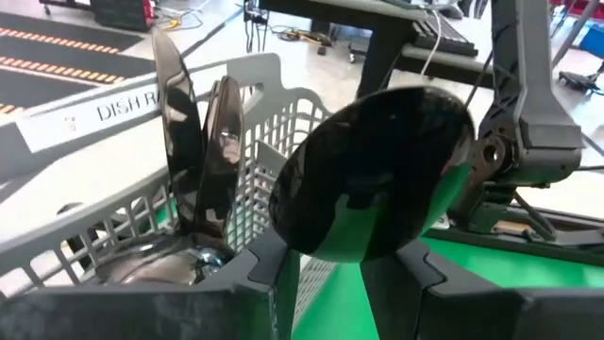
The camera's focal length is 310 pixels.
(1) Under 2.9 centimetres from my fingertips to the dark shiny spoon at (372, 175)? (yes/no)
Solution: no
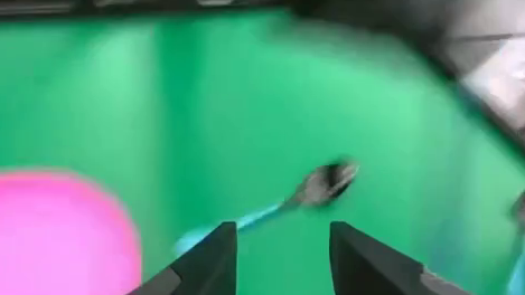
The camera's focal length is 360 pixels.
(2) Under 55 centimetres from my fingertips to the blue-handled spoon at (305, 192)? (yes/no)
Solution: yes
